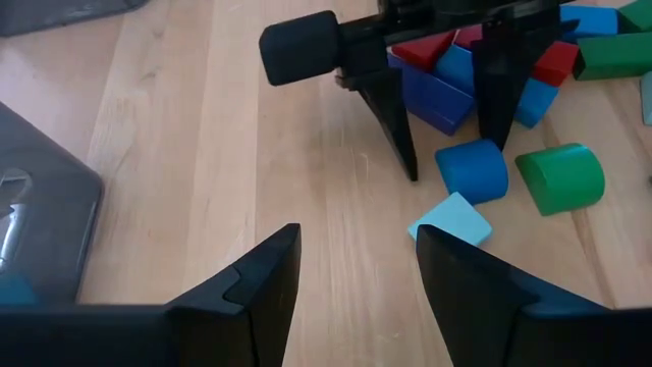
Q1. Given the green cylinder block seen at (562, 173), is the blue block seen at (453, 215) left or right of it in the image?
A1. left

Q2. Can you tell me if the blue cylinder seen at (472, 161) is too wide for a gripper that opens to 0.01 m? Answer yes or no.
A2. yes

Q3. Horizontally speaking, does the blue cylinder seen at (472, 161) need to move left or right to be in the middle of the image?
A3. left

